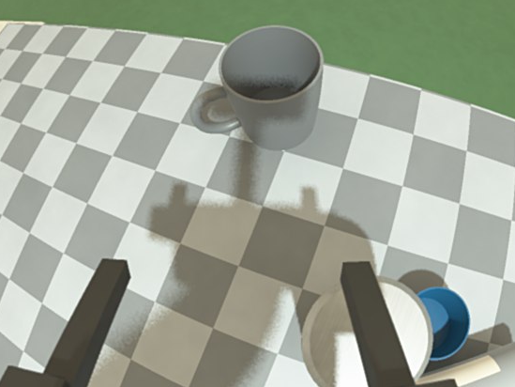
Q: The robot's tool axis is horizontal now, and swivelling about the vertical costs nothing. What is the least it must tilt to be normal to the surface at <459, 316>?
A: ~6 degrees
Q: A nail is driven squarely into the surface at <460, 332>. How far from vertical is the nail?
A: ~84 degrees
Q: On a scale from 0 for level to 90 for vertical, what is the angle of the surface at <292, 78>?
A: ~84 degrees
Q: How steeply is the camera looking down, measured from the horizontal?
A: ~67 degrees
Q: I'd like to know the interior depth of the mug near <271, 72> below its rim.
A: ~77 mm
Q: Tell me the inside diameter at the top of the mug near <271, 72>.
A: ~79 mm
